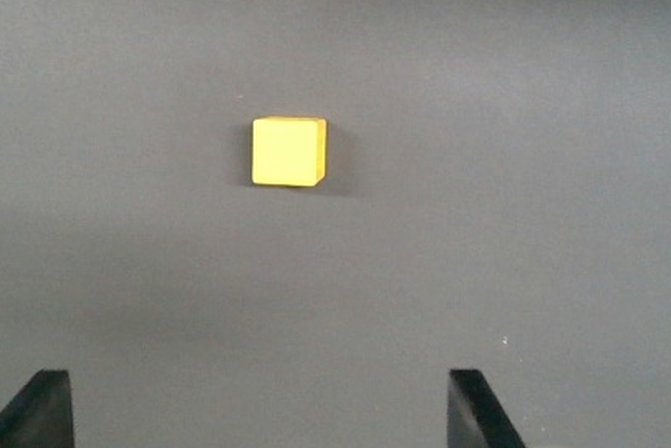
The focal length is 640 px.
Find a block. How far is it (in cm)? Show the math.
Position in the image: (287, 141)
Endpoints: (289, 116), (289, 185)
Span in the image = 185 - 116 = 69 px
Actual span: about 5.2 cm
Distance = focal length * actual span / span in the image = 640 * 5.2 / 69 = 48.2 cm
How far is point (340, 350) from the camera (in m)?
0.56
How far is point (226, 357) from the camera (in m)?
0.57
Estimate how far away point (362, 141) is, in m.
0.54
